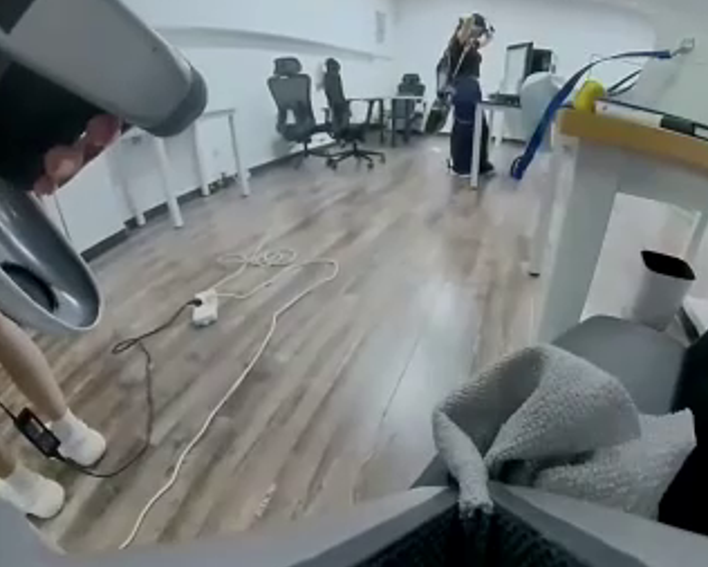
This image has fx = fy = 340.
- how far is it point <355, 451> to point <684, 45>
Answer in mm.
- approx. 1087 mm
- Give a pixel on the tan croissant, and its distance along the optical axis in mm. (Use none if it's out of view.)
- none
